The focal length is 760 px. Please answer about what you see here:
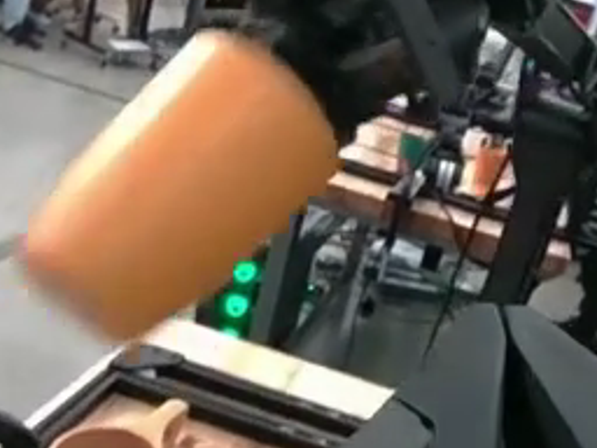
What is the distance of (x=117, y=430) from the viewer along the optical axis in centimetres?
68.5

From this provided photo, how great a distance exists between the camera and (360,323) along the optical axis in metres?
2.688

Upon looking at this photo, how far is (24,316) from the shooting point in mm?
2612

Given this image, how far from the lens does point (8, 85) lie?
499.3cm

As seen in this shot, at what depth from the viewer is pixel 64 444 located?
0.668m

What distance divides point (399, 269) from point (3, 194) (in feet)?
5.733

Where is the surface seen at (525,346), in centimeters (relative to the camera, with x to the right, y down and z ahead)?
(2.7, 1.4, 8.6)

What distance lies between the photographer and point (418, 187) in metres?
1.789

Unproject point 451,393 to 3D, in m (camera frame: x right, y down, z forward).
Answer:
(0.015, 0.017, 0.075)

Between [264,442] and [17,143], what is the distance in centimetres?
361.7

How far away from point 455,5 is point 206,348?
2.152 ft

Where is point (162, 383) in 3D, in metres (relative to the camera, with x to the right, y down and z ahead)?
(-0.140, 0.170, 0.849)

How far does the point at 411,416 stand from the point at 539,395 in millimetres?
16

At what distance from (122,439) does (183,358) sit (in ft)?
0.692

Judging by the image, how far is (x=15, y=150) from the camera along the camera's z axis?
4.003m

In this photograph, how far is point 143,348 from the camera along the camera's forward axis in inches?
35.53

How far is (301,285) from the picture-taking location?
2.357 meters

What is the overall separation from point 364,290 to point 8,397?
1.215 metres
